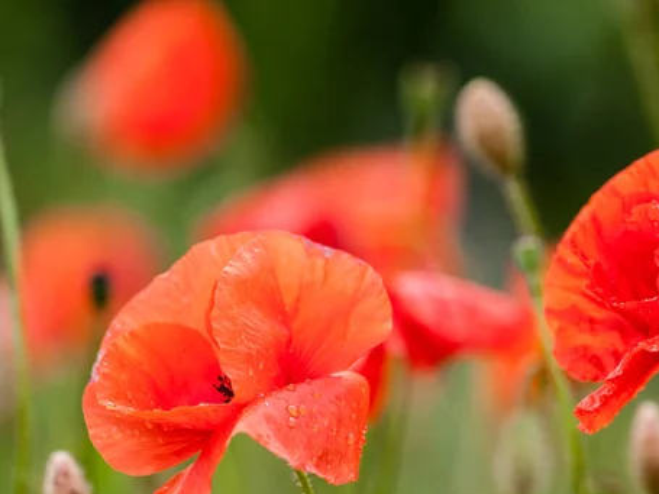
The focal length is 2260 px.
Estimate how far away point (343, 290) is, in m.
0.465
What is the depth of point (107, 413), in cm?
46.6
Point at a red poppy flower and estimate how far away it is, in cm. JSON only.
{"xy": [238, 365], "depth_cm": 45.7}
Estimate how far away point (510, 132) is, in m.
0.580
